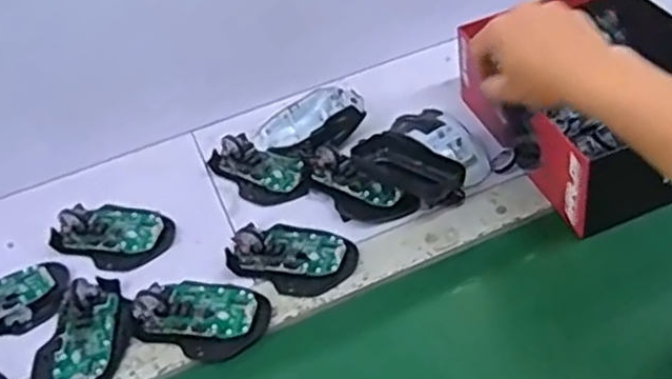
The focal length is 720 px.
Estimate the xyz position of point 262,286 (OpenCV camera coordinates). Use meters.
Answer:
(-0.062, 0.085, 0.633)

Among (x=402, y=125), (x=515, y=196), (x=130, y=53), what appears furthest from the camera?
(x=130, y=53)

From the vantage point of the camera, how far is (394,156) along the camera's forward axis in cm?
68.7

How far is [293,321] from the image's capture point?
1.965ft

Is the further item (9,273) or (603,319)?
(9,273)

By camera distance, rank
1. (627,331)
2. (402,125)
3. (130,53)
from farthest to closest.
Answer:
(130,53) → (402,125) → (627,331)

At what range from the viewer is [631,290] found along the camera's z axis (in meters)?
0.591

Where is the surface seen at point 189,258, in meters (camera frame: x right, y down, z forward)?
(-0.132, 0.064, 0.675)

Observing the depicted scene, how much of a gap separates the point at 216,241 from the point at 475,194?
247 mm

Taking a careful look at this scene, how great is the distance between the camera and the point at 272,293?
62.5cm

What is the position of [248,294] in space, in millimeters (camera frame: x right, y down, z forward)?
(-72, 88, 611)

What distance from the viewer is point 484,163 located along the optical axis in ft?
2.249

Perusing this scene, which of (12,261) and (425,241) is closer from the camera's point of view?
(425,241)

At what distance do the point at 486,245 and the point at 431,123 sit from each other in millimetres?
146

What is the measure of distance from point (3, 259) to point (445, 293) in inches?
16.50

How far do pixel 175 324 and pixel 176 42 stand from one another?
389 millimetres

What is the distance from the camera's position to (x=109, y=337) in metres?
0.615

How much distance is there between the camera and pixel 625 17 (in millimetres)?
725

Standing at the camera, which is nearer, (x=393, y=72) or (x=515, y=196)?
(x=515, y=196)

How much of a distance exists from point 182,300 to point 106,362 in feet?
0.248

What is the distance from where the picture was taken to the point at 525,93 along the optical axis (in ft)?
1.749

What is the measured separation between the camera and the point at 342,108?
736 millimetres

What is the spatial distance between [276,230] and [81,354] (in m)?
0.191
